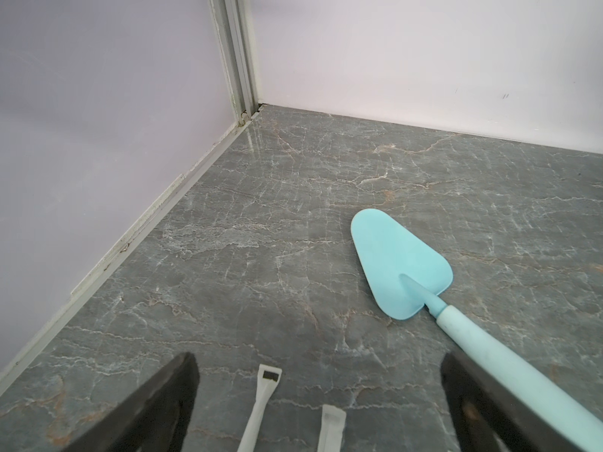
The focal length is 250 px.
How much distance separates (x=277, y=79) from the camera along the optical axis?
0.430 metres

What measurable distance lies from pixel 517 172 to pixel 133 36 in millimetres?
458

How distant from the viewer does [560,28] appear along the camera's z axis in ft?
0.916

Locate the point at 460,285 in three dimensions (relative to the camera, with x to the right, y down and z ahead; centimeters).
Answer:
(13.5, 4.7, 20.8)

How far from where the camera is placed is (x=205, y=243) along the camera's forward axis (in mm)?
251

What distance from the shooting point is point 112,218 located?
0.287 meters

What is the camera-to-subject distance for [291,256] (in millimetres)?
236

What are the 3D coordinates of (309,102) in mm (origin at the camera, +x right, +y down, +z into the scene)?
(15, -201, 437)

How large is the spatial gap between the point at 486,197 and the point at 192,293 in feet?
1.024

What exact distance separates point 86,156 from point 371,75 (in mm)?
369

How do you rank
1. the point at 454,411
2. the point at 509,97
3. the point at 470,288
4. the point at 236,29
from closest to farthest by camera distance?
the point at 454,411
the point at 470,288
the point at 509,97
the point at 236,29

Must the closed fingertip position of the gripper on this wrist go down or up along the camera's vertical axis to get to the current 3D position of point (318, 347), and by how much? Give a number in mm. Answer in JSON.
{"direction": "down", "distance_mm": 33}

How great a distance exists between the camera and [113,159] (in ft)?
0.911

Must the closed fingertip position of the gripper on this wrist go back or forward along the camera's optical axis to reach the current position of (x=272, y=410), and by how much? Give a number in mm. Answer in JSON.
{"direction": "forward", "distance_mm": 65}

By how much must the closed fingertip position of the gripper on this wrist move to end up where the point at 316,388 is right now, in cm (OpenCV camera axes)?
(0.5, 5.0, 7.1)

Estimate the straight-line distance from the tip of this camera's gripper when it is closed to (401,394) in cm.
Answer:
10.3

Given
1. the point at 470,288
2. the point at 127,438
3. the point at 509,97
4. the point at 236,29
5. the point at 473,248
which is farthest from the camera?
the point at 236,29

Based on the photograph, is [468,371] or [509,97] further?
[509,97]

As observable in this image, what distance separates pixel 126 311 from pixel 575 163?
20.05 inches

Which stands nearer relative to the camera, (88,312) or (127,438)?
(127,438)

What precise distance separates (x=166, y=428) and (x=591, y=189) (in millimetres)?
429

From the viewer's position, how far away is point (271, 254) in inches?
9.39

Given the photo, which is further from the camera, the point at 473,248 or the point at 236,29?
the point at 236,29

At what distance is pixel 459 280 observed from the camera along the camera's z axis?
212 millimetres

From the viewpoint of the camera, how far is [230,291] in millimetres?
216

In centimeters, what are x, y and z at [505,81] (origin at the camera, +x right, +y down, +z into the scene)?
(27.7, -18.5, 32.8)

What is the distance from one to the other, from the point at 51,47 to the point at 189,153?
164 mm
